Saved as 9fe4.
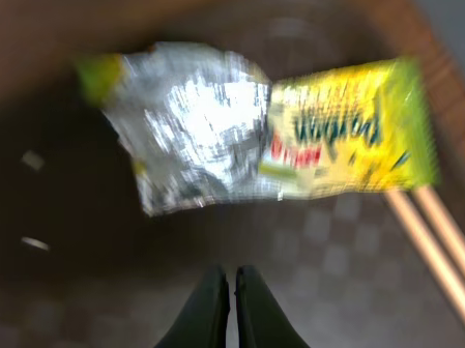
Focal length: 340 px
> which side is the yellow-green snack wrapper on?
right
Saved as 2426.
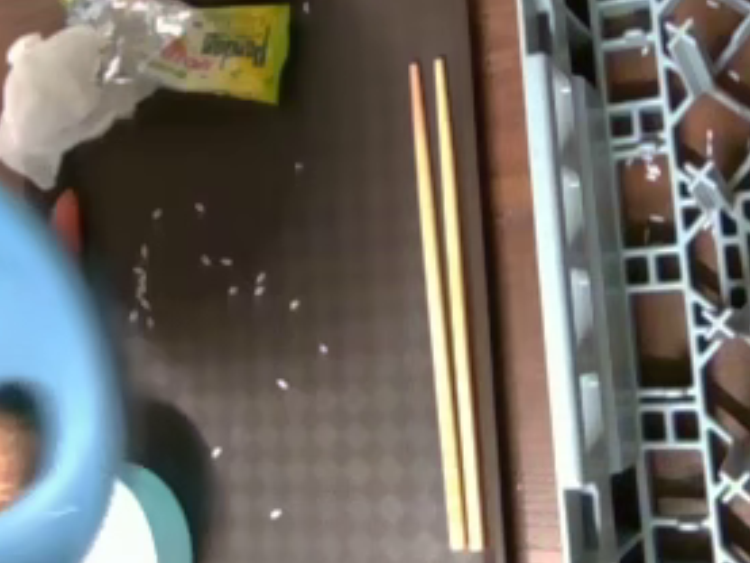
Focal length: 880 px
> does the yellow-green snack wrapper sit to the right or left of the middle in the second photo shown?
left
